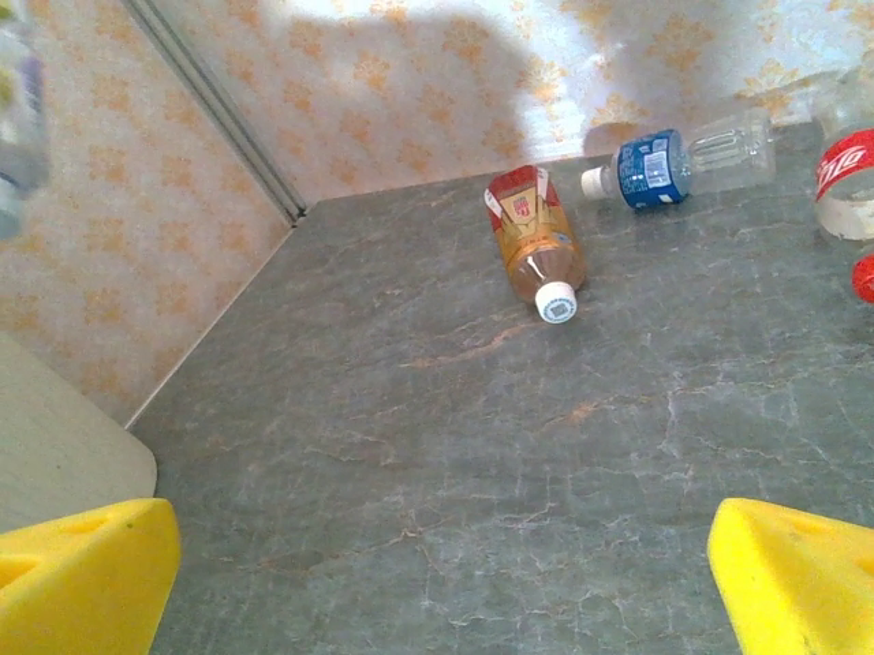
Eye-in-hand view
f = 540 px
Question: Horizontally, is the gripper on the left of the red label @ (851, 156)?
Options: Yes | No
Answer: Yes

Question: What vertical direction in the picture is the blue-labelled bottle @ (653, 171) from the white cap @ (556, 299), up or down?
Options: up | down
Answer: up

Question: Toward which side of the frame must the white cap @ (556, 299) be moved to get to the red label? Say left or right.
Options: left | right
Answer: right

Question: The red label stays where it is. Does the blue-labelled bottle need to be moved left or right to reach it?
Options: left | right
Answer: right

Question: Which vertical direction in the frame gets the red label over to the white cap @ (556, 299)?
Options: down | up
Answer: down

